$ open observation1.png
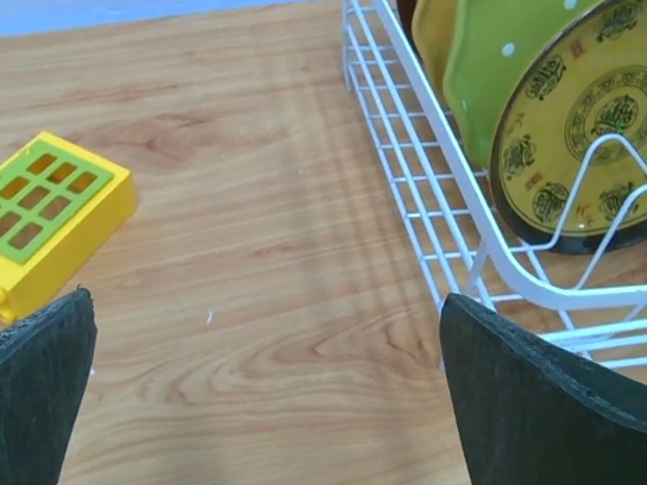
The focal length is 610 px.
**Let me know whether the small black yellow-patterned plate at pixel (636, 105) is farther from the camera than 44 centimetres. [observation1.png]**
no

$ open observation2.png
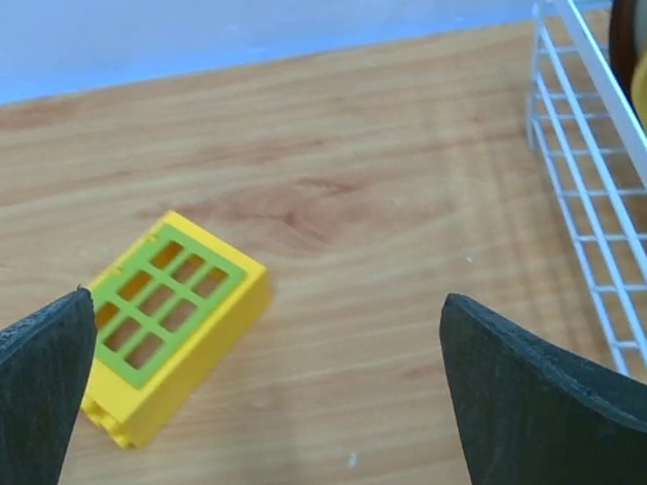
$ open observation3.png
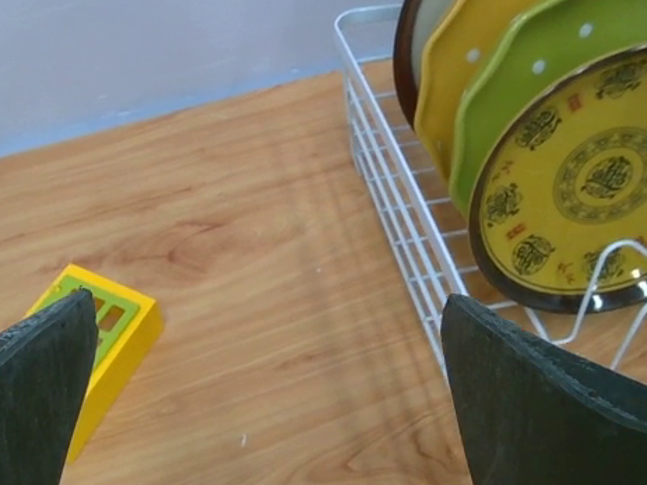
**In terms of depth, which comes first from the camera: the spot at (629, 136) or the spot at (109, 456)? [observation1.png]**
the spot at (109, 456)

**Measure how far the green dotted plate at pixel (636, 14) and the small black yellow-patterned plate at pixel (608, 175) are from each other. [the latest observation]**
9 centimetres

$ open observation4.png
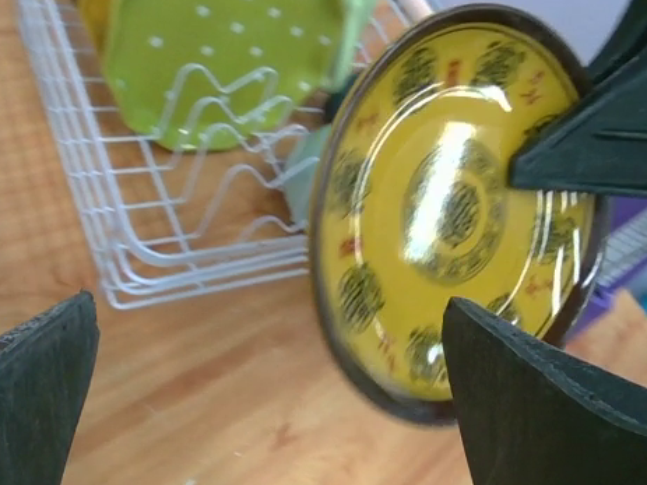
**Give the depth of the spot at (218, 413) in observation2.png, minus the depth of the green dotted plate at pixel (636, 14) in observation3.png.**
-5 centimetres

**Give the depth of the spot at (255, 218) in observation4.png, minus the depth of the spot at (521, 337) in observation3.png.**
38 centimetres

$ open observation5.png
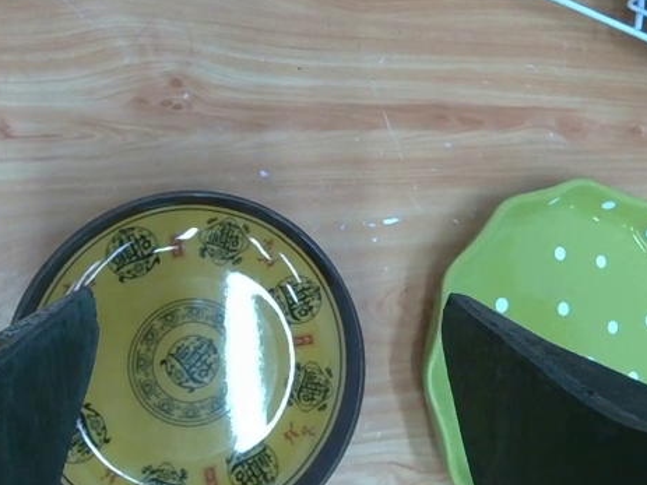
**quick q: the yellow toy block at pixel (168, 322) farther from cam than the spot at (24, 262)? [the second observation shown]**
no

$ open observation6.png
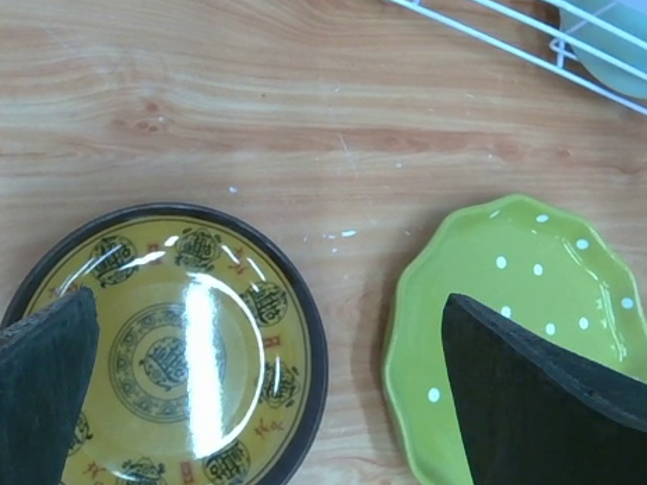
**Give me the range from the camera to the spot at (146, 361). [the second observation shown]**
26 centimetres

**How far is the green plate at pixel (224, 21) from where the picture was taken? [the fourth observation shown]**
43 centimetres

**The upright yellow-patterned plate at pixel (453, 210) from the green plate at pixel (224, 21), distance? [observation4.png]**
28 centimetres

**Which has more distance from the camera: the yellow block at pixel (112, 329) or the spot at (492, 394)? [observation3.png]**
the yellow block at pixel (112, 329)

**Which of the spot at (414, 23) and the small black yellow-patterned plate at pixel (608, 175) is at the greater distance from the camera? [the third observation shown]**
the spot at (414, 23)

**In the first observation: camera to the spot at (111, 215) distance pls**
33 centimetres

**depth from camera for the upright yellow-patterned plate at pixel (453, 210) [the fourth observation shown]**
23 centimetres

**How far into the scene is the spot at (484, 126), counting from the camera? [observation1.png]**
37 centimetres

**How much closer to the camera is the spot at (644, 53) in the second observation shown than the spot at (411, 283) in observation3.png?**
9 centimetres

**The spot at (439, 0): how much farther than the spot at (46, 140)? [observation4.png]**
44 centimetres

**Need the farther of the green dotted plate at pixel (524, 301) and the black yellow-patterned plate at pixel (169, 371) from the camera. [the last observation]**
the green dotted plate

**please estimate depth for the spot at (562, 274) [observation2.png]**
32 centimetres

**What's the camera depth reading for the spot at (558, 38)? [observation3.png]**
32 centimetres

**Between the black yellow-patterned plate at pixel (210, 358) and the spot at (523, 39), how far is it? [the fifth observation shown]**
25 centimetres

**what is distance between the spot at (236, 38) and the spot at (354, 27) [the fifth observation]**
6 centimetres

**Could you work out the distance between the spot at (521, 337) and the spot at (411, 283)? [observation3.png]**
26 centimetres

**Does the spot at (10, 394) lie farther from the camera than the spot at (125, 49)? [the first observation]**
no

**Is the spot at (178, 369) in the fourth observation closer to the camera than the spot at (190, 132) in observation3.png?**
yes

